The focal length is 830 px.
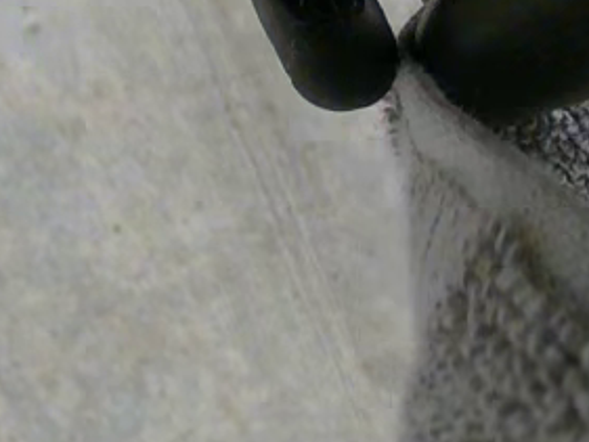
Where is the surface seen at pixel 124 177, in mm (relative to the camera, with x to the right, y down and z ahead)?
(-137, -36, 682)

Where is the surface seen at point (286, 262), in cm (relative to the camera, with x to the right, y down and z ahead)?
(-0.6, 3.6, 72.1)

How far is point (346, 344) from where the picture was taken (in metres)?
0.733

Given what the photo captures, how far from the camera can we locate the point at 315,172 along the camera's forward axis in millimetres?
738

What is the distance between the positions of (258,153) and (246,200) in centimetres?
4.3

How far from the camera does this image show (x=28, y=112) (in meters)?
0.662

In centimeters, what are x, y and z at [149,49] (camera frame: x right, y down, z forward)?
(-12.1, -14.5, 69.9)

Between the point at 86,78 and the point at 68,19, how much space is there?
0.166ft

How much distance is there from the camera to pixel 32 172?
660mm

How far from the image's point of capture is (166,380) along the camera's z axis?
67.9 centimetres

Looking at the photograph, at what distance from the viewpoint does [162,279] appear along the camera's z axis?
0.685m

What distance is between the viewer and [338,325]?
28.80 inches

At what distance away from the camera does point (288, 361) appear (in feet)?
2.343

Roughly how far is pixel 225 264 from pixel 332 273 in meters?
0.097

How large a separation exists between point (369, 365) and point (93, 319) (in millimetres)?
242

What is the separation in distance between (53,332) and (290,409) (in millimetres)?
205

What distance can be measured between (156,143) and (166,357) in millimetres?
175

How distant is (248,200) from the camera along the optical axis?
715mm
